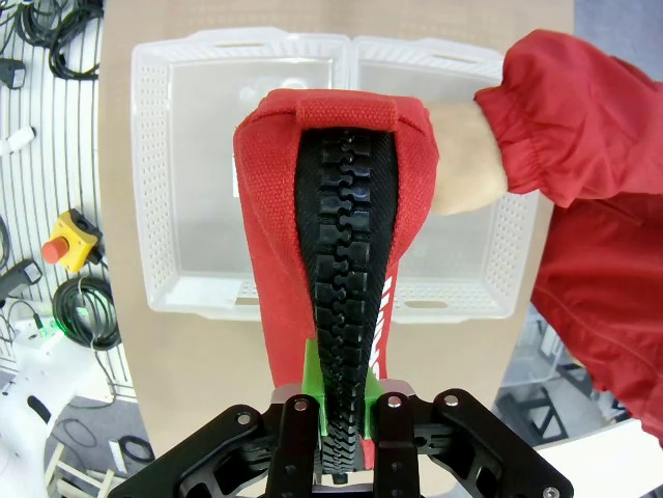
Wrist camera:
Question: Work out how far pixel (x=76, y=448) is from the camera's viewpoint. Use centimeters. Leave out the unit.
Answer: 182.5

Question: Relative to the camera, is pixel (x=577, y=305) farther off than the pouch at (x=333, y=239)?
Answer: Yes.

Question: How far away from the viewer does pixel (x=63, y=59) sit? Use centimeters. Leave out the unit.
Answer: 45.0

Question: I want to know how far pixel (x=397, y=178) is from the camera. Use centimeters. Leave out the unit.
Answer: 9.6

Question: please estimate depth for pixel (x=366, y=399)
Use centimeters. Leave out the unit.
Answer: 11.0

